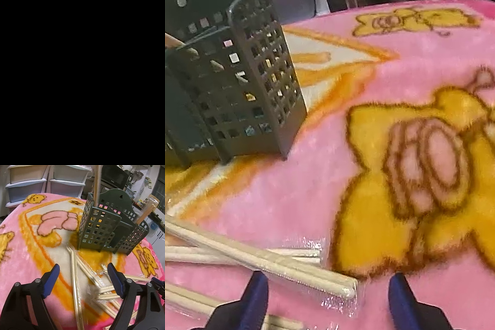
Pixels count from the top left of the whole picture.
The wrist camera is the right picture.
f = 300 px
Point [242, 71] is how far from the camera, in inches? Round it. 7 inches
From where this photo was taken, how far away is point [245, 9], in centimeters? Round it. 17 centimeters
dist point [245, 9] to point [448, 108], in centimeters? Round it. 17 centimeters
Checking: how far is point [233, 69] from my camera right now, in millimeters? 186 millimeters
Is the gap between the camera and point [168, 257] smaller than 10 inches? yes
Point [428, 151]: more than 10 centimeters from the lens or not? yes
